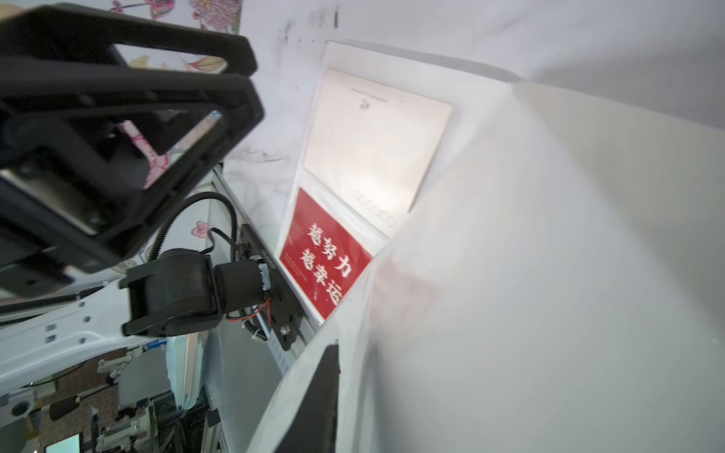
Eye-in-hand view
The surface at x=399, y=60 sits 17.8 centimetres from the camera.
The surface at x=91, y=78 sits 6.6 centimetres from the camera.
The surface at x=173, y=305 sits 26.5 centimetres from the camera.
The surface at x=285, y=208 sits 31.6 centimetres from the camera.
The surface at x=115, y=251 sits 8.8 centimetres from the camera.
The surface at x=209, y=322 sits 29.7 centimetres from the camera.
